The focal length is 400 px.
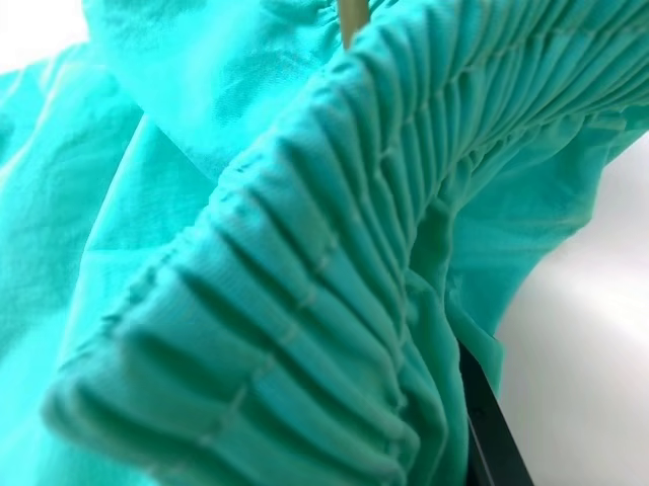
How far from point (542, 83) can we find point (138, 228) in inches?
3.65

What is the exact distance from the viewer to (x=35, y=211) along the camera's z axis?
11.2 centimetres

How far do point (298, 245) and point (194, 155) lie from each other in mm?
53

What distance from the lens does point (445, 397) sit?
63mm

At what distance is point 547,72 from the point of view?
65 millimetres

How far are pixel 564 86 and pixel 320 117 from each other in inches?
1.84

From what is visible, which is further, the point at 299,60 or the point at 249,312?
the point at 299,60

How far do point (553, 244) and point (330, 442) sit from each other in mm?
83

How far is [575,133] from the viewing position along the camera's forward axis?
3.36 inches

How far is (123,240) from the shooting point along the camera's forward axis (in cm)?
10.1

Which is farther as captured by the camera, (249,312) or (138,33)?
(138,33)

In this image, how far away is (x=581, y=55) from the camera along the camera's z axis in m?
0.066

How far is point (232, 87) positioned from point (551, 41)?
0.067 m

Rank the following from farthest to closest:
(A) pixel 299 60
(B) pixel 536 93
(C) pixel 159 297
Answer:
(A) pixel 299 60, (B) pixel 536 93, (C) pixel 159 297

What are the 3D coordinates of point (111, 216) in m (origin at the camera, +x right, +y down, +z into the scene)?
(-0.054, -0.007, 0.102)

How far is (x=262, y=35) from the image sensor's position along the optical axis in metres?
0.100

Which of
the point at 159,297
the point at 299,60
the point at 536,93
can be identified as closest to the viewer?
the point at 159,297

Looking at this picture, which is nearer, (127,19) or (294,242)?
(294,242)

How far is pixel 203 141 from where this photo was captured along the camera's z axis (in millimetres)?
91

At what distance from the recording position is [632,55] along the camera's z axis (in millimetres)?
69

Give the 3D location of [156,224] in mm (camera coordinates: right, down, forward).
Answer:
(-42, -5, 101)

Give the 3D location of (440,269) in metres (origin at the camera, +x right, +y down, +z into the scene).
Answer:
(0.021, 0.005, 0.070)
